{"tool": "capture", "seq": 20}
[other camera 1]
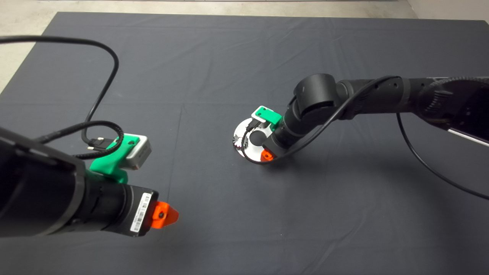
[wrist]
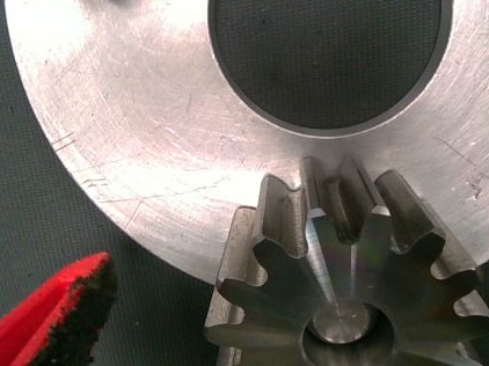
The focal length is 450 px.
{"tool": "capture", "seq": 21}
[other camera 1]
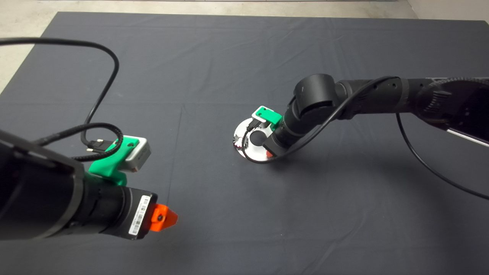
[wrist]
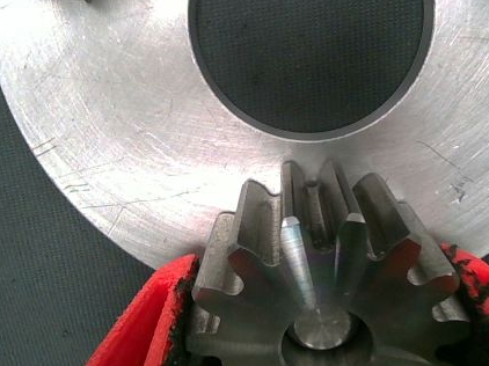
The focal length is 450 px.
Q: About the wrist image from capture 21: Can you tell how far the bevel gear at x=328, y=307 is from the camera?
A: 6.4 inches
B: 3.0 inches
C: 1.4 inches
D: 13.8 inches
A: B: 3.0 inches
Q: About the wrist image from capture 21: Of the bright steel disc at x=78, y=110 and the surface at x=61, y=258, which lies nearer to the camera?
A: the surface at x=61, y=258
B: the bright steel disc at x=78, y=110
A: B: the bright steel disc at x=78, y=110
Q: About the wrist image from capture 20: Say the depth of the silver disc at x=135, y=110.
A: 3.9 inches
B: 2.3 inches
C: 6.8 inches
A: A: 3.9 inches
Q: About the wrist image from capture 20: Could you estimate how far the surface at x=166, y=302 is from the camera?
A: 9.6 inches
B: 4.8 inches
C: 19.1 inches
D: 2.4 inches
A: B: 4.8 inches
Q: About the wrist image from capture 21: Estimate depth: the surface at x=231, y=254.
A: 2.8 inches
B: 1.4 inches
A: A: 2.8 inches
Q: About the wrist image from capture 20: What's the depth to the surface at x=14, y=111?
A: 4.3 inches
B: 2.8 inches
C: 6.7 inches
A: A: 4.3 inches
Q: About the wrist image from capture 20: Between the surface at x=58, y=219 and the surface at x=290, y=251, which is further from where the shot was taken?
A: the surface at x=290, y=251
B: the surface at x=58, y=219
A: B: the surface at x=58, y=219
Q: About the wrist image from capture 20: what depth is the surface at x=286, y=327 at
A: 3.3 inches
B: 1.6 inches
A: A: 3.3 inches
